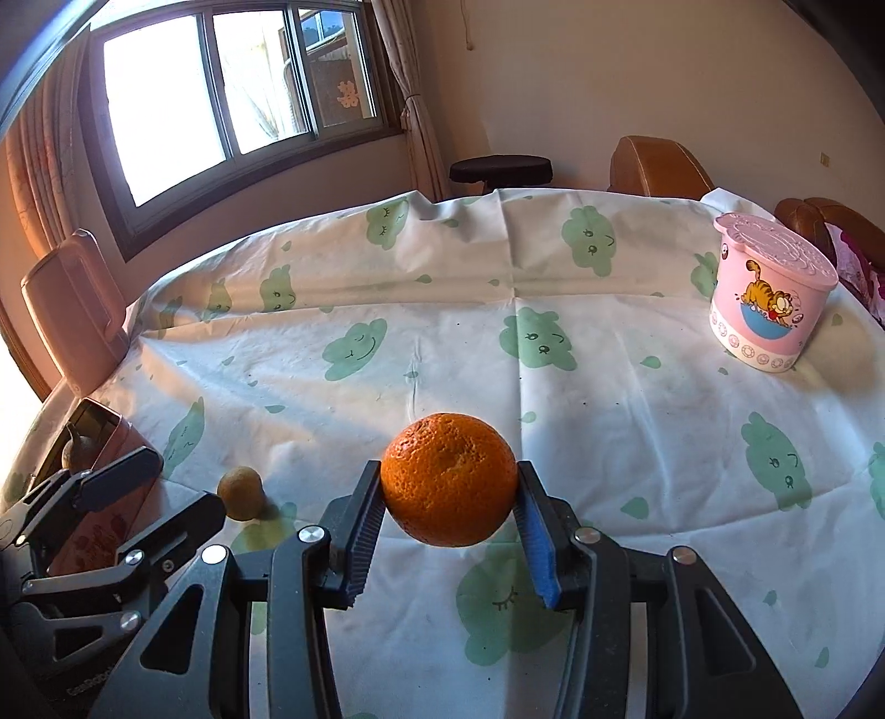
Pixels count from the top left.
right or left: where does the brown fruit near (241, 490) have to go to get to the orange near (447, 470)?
Right.
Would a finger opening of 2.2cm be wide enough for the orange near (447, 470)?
No.
